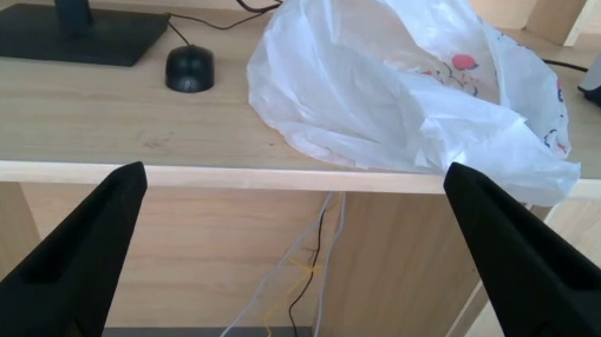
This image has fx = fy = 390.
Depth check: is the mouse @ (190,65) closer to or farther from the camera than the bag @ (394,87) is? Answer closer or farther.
farther
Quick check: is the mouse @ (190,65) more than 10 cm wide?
nope
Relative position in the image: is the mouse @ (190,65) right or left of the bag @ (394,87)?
left
